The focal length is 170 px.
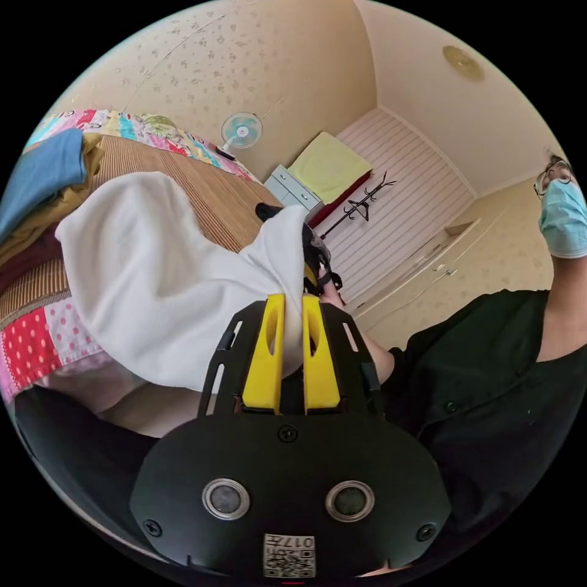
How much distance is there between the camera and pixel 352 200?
7.257 ft
